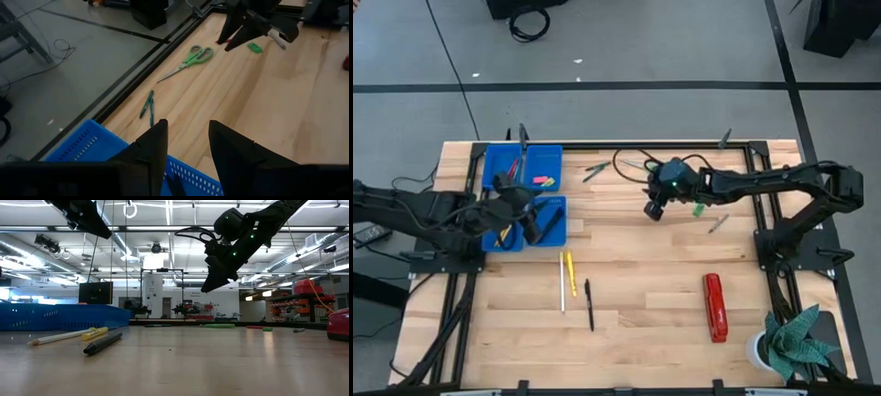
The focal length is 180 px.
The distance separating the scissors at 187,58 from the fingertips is 17.2 inches.
